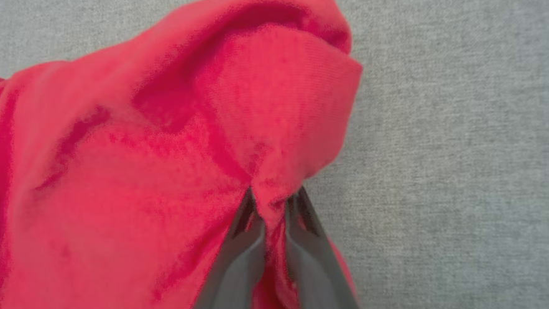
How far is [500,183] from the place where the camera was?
117mm

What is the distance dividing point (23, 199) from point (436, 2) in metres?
0.203

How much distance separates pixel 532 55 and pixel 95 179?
18.1 centimetres

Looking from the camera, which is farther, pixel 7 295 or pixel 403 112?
pixel 7 295

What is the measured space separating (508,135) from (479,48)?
3.6 centimetres

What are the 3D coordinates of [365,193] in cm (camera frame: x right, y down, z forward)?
(3.7, 1.6, 12.7)

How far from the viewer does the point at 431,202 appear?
0.398 feet

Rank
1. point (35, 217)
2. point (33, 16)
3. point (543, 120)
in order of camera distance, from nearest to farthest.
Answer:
point (543, 120)
point (35, 217)
point (33, 16)

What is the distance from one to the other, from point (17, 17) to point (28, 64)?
0.038 metres

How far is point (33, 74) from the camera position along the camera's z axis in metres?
0.149

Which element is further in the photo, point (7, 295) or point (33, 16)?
point (33, 16)

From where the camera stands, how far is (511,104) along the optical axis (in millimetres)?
119

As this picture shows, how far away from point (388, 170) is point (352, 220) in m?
0.025

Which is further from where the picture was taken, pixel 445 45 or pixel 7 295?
pixel 7 295

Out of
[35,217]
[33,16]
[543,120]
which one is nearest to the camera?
[543,120]

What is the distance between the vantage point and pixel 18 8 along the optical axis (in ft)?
0.628

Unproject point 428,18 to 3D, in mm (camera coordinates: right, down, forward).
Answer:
(63, -56, 129)

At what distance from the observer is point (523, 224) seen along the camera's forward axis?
0.114m

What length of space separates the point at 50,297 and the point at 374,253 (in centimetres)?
15.4

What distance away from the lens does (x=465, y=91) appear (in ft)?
0.402

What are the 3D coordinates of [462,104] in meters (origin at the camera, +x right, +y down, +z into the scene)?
(0.074, -0.020, 0.122)

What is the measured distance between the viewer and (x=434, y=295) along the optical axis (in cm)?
11.9

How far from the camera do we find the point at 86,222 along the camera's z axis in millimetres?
128
